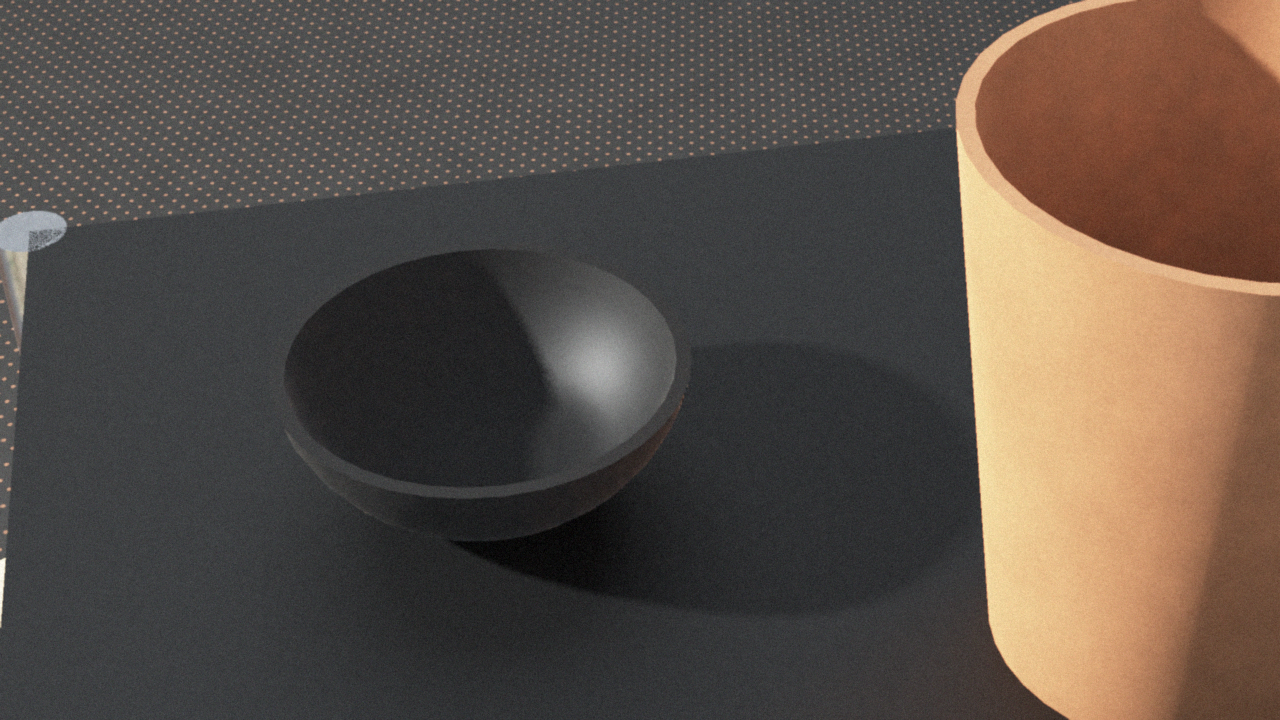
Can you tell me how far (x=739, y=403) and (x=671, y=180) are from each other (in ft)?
0.287

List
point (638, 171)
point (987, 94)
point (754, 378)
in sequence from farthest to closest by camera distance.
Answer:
point (638, 171)
point (754, 378)
point (987, 94)

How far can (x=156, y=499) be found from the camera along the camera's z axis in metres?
0.432

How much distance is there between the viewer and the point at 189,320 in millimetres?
480

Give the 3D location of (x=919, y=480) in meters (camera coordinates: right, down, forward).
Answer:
(0.056, 0.024, 0.433)

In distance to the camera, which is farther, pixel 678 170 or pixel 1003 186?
pixel 678 170

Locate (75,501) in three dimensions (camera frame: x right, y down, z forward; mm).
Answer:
(-112, 28, 432)

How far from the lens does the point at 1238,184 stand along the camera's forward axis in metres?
0.385

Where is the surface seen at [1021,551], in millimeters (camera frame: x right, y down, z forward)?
(64, 32, 365)

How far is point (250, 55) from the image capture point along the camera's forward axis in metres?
2.648

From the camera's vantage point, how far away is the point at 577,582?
41.1 centimetres

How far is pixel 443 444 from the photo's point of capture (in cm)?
43.8

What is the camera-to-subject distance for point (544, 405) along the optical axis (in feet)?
1.468

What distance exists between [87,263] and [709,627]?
18.4 cm

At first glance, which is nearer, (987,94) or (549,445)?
(987,94)

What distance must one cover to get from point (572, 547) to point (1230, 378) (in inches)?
5.84

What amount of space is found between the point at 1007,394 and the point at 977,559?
2.98 inches

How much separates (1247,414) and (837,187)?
21.2 centimetres

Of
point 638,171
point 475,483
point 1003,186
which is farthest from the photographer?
point 638,171

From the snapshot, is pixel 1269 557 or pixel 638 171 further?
pixel 638 171

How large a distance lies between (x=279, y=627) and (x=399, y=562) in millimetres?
27

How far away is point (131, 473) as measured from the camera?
438mm

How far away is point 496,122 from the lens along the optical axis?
2514 mm
